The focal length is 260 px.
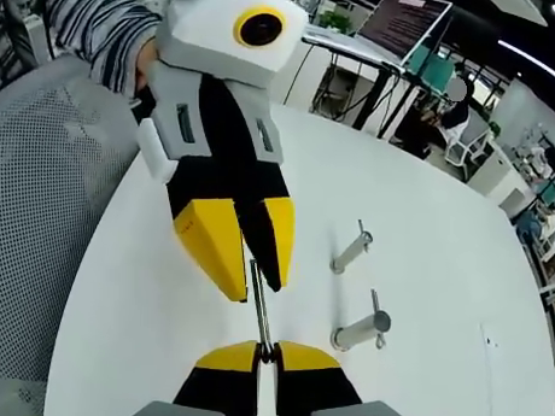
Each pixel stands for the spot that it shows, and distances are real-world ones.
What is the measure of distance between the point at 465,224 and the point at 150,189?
0.631m

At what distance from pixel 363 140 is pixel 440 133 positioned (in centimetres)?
200.8

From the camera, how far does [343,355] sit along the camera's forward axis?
21.2cm

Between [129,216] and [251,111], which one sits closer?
[251,111]

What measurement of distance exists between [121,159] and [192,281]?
19.3 centimetres

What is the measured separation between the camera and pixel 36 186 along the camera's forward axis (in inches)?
6.25

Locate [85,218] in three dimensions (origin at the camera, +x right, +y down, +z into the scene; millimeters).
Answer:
(-211, 8, 224)

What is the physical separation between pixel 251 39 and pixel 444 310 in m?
0.392

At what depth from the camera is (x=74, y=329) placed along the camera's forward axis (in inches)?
5.67

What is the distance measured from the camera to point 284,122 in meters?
0.463

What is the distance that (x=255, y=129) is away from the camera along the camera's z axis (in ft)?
0.488

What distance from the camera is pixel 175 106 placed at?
11.2 cm

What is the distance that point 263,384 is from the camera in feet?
0.569

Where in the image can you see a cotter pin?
[258,309]

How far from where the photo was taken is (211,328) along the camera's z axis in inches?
7.60

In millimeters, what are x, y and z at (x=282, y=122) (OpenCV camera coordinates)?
(12, -161, 462)

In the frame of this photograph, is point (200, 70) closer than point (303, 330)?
Yes

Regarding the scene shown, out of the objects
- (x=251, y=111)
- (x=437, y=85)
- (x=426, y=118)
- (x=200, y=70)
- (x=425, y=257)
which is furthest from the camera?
(x=426, y=118)
